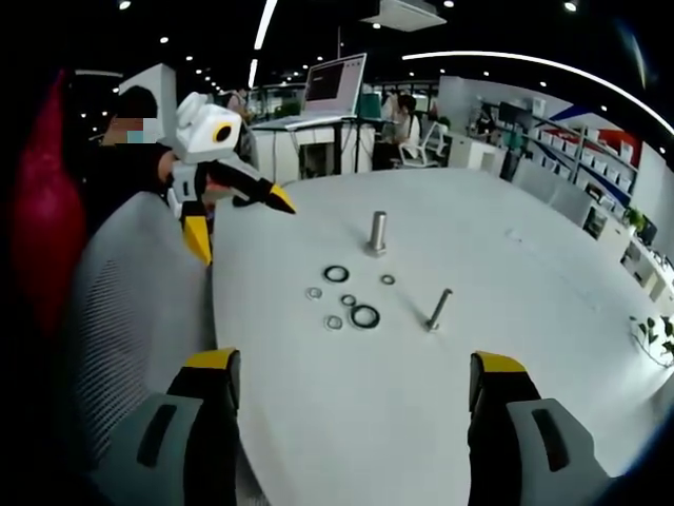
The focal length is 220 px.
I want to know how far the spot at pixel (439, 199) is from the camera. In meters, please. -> I'd estimate 0.540m.
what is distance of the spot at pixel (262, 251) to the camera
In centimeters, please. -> Looks like 34.0cm.
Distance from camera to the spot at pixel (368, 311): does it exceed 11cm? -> yes
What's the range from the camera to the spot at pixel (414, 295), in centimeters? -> 27.3cm or so.
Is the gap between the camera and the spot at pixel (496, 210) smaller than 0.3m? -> no
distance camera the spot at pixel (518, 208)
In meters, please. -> I'd say 0.567m.
